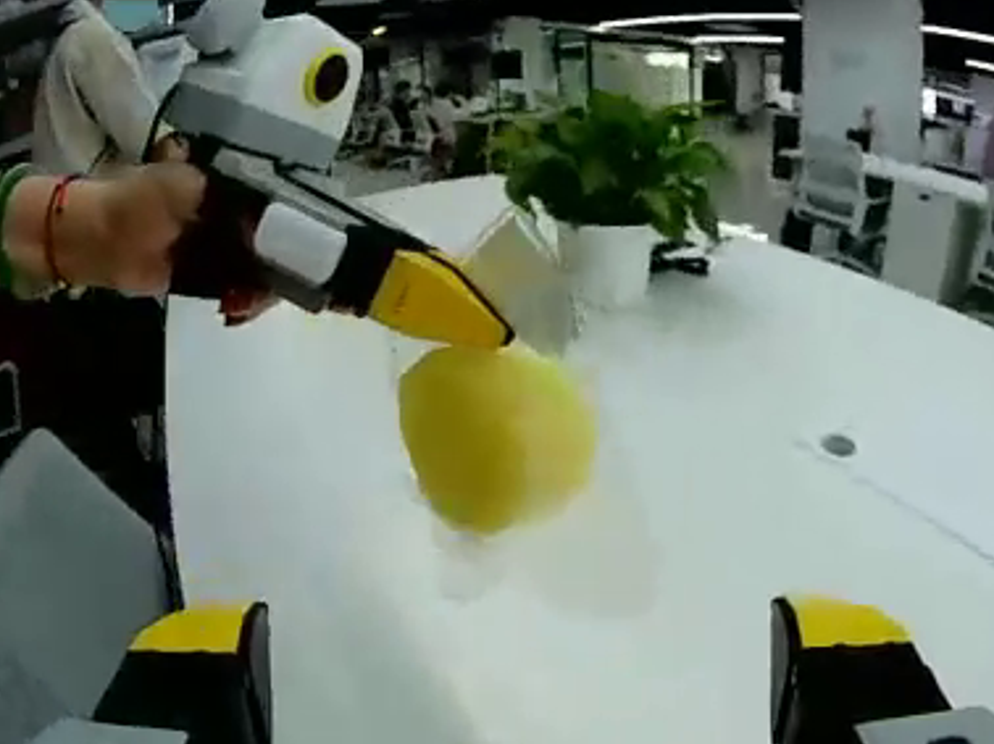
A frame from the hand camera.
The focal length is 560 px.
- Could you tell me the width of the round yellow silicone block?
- 0.074 m
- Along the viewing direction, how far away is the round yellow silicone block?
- 0.202 m
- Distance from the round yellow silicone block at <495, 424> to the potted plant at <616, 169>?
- 0.608 m
